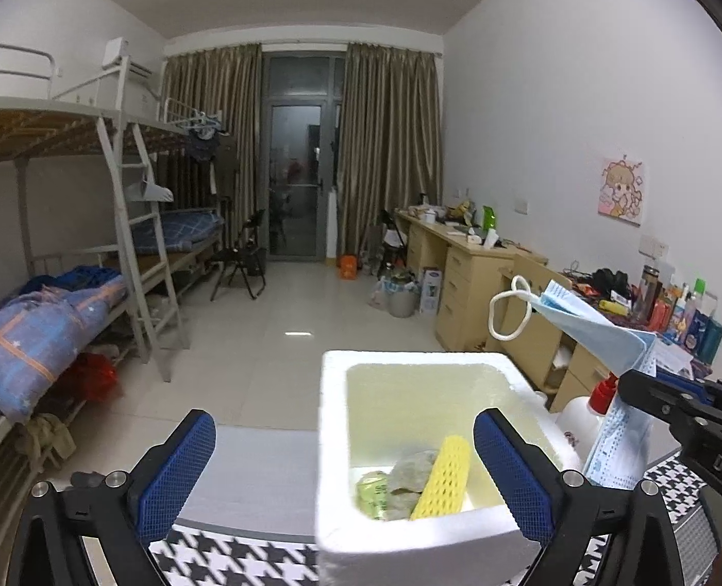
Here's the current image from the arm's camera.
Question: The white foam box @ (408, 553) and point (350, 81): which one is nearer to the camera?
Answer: The white foam box @ (408, 553) is nearer the lens.

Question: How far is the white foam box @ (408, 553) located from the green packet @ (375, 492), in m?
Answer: About 0.135 metres.

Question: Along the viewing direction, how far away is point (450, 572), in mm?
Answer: 130 millimetres from the camera.

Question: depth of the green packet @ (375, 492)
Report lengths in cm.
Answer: Looks like 23.4 centimetres.

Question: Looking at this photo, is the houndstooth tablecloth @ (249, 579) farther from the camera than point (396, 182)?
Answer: No

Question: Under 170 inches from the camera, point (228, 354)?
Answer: Yes

